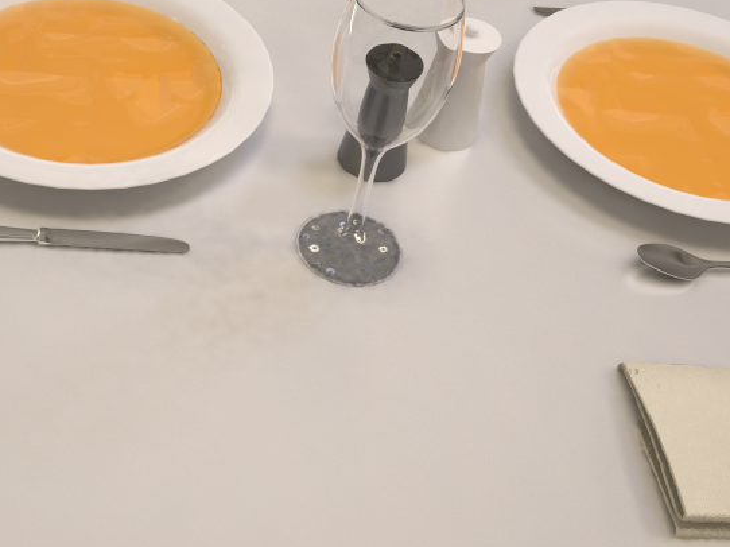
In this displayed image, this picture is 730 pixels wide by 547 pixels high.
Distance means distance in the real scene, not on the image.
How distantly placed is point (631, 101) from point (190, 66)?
40cm

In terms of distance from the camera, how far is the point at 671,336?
0.93 metres

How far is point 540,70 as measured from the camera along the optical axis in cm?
110

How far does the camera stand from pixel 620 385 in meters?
0.88

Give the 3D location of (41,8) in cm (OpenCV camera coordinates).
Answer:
(-29, -24, 105)

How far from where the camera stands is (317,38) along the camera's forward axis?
1.13m

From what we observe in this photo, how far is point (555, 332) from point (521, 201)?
145mm

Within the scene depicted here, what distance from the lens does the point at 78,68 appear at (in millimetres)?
1002

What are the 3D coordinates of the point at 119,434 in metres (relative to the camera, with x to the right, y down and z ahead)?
(-0.16, 0.11, 0.77)

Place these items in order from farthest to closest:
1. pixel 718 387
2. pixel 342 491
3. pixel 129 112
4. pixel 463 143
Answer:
1. pixel 463 143
2. pixel 129 112
3. pixel 718 387
4. pixel 342 491

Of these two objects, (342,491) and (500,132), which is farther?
(500,132)

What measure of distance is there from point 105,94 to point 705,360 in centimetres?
52

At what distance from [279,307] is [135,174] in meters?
0.15

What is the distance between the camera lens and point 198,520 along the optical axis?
0.74 meters

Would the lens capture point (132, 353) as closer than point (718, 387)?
Yes

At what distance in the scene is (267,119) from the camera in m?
1.03

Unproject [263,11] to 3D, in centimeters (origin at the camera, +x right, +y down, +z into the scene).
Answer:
(-10, -25, 114)

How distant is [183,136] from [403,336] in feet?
0.82

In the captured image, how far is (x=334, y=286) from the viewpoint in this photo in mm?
902

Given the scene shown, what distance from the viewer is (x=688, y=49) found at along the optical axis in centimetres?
119

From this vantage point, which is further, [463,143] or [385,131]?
[463,143]

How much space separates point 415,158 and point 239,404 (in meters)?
0.32

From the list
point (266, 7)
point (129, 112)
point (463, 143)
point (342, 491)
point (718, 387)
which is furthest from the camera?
point (266, 7)
